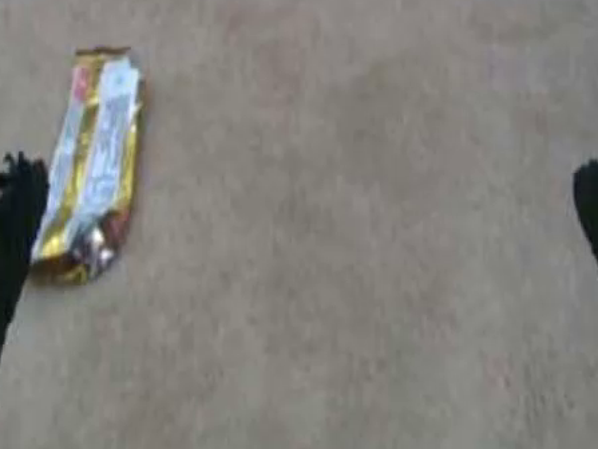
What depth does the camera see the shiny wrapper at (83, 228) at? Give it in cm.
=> 45.2 centimetres
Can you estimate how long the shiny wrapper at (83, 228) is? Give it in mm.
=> 181 millimetres
